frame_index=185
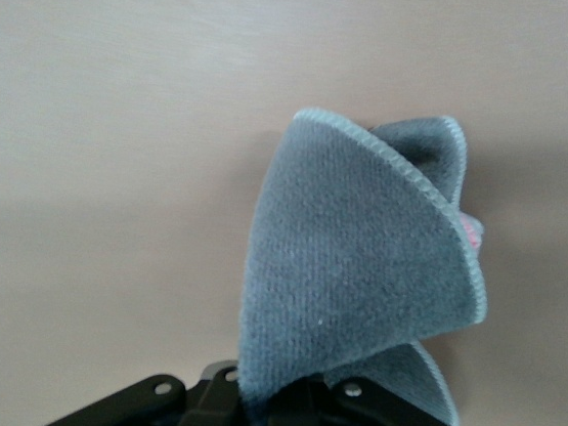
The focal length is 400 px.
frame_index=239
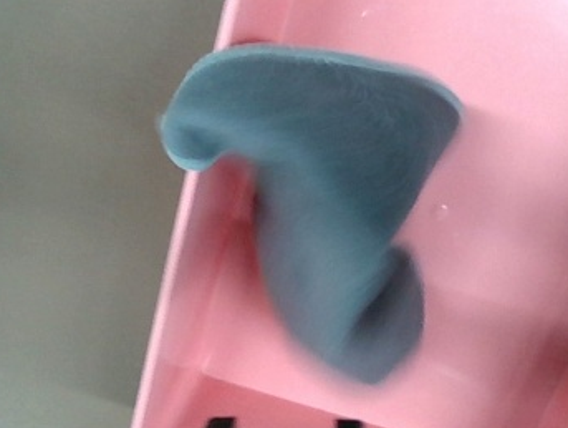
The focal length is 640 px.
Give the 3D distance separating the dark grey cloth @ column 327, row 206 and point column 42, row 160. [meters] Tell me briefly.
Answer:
They're about 0.175 m apart.
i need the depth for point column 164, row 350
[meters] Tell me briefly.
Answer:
About 0.305 m from the camera.
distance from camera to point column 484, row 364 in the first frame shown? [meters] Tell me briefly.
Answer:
0.217 m.
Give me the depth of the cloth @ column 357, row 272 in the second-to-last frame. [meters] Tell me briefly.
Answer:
0.130 m or so.
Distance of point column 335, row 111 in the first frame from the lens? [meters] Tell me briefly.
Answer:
That's 0.192 m.
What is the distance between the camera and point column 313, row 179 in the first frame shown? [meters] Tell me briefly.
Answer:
It's roughly 0.146 m from the lens.
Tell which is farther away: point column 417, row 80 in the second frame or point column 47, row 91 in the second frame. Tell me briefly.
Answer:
Probably point column 47, row 91 in the second frame.
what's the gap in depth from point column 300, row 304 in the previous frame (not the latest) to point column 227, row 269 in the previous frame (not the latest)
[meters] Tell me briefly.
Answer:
Point column 227, row 269 in the previous frame (not the latest) is 0.102 m farther back.
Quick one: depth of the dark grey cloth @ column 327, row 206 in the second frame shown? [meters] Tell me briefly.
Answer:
About 0.303 m from the camera.
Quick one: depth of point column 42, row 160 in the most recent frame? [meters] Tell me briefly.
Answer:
Depth: 0.374 m.
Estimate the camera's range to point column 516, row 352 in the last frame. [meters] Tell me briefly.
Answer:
The depth is 0.375 m.
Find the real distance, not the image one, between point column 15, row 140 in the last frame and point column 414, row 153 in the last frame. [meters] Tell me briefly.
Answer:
Roughly 0.224 m in a straight line.
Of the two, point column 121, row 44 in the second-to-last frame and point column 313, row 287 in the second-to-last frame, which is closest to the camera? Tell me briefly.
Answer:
The closer one is point column 313, row 287 in the second-to-last frame.
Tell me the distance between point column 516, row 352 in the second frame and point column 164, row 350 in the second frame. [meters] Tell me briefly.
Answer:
Looks like 0.208 m.
